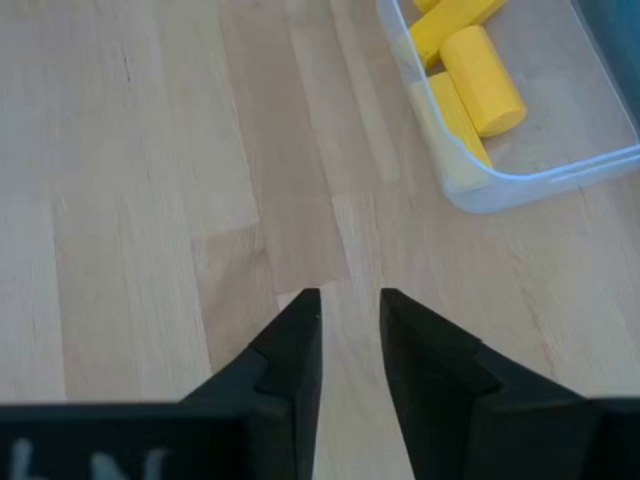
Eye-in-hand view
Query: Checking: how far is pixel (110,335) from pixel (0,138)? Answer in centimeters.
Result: Roughly 17.9 cm.
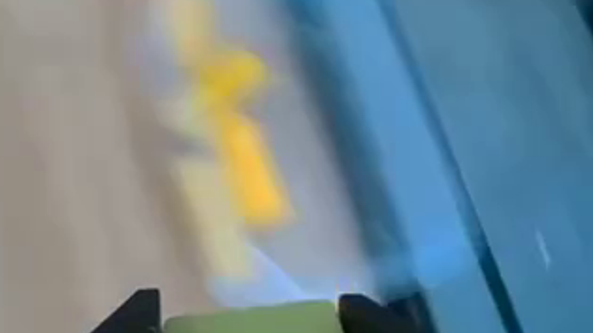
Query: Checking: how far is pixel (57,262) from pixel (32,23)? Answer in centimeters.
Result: Roughly 13.8 cm.
